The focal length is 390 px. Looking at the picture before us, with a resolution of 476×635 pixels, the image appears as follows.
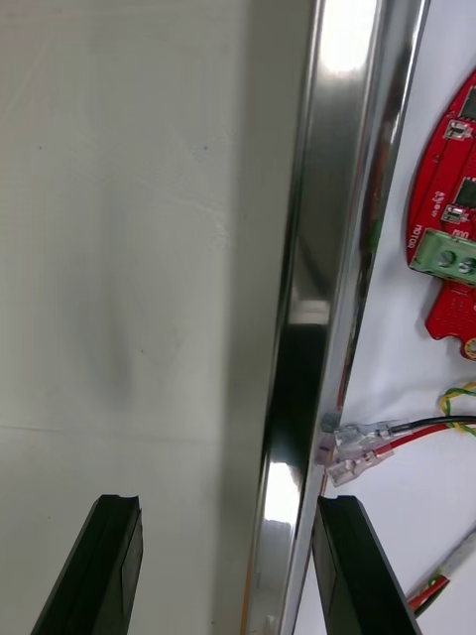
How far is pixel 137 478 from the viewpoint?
0.442 ft

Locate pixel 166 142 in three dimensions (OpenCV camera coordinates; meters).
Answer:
(-0.015, -0.042, 0.094)

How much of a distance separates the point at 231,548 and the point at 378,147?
0.14 meters

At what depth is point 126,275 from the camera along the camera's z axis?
107 mm

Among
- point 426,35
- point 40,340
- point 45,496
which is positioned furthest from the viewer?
point 45,496

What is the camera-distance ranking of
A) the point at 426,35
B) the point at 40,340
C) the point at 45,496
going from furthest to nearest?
the point at 45,496 → the point at 40,340 → the point at 426,35

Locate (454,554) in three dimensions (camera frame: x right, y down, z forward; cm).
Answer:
(8.1, 8.6, 14.0)

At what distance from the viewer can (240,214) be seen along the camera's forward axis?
9.9 cm

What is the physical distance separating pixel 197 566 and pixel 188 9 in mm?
176

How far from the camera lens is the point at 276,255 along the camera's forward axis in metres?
0.10

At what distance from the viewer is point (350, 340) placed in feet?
0.36

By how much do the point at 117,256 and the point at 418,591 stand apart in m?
0.16

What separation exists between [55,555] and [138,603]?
0.135 ft

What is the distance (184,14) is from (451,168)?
6.9cm

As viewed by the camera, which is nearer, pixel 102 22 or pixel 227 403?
pixel 102 22

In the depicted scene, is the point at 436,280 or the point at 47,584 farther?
the point at 47,584

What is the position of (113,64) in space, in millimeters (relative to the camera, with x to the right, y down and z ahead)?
(-26, -58, 88)

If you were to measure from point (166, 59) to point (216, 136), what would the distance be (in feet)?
0.07

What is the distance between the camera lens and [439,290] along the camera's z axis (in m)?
0.10

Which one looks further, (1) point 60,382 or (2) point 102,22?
(1) point 60,382

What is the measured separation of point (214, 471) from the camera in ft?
0.43

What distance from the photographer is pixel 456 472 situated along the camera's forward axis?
0.13 meters

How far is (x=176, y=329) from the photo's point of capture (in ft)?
0.37
